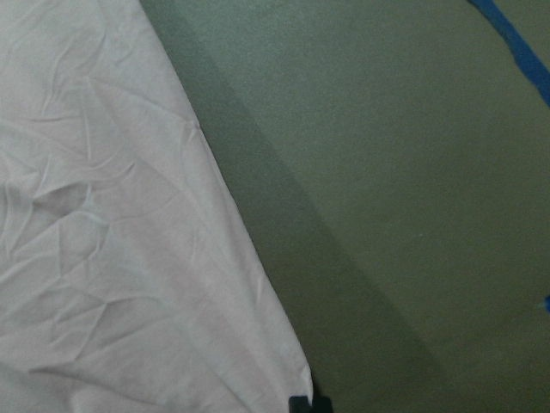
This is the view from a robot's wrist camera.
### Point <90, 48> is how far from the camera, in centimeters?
22.0 cm.

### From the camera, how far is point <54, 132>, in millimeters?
217 mm.

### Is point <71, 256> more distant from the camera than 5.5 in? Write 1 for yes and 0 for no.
1

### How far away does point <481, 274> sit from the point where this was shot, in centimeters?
18.1 cm.

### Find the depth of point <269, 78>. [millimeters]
205 mm.

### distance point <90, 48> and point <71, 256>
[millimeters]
114 mm.

